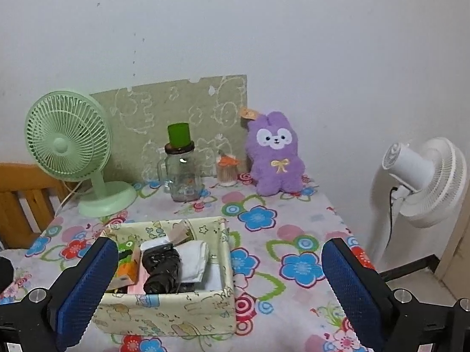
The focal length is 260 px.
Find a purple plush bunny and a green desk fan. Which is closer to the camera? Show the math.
Purple plush bunny: pixel (272, 138), depth ≈ 63.8 cm
Green desk fan: pixel (69, 136), depth ≈ 47.1 cm
Comparison: 47.1 < 63.8
Closer to the camera: green desk fan
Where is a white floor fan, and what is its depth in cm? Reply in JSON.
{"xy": [432, 174], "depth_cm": 57.1}
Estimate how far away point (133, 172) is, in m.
0.757
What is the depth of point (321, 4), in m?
0.584
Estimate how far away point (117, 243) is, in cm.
39.6
